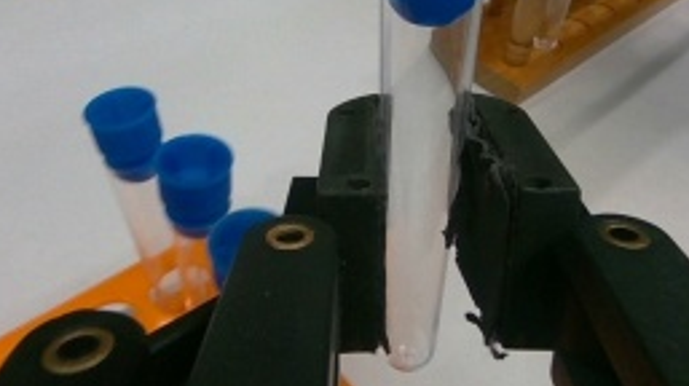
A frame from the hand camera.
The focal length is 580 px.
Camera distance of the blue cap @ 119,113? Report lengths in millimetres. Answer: approximately 134 mm
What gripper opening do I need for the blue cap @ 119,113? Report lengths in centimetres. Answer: approximately 1.4 cm
